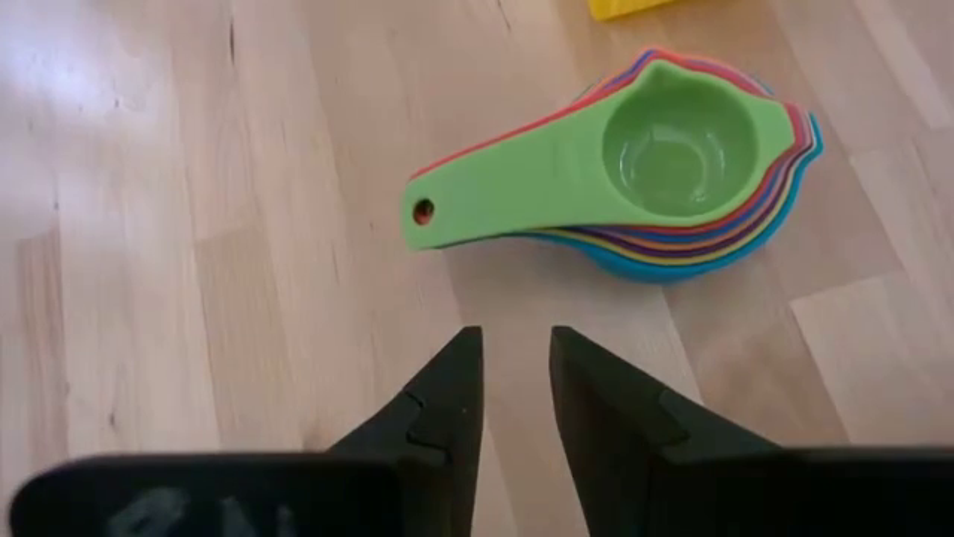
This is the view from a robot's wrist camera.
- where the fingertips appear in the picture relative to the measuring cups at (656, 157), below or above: Below
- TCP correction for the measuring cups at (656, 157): Right 5 centimetres; up 3 centimetres
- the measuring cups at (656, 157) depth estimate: 17 centimetres
